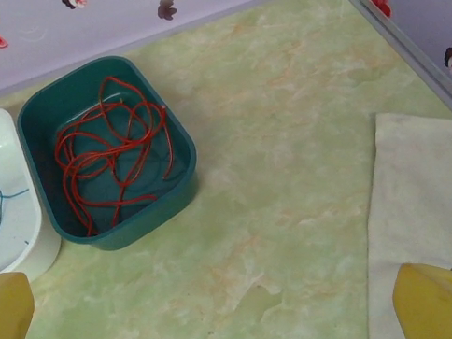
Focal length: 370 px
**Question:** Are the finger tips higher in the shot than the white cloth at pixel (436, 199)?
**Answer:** No.

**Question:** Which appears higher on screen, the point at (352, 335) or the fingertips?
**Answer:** The fingertips.

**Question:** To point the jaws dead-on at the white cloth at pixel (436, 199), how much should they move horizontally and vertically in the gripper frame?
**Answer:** Right 22.6 cm, down 12.6 cm.

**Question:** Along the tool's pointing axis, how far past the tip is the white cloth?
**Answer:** 23.1 cm.

